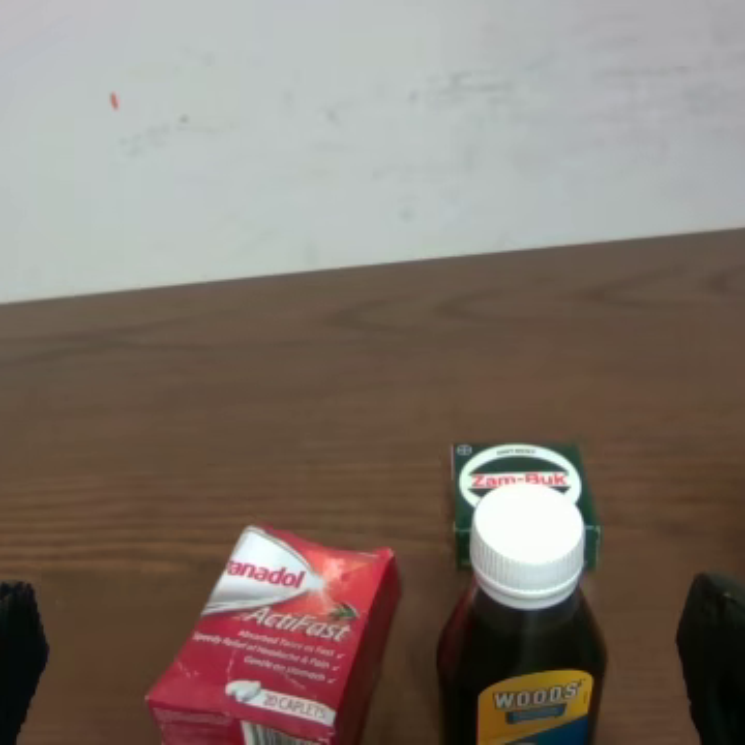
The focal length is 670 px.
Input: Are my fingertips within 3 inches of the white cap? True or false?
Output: False.
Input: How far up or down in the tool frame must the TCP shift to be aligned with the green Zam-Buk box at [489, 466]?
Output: Down: 4.4 inches.
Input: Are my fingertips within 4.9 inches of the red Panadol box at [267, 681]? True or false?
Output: False.
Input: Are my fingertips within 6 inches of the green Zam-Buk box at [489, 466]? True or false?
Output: False.
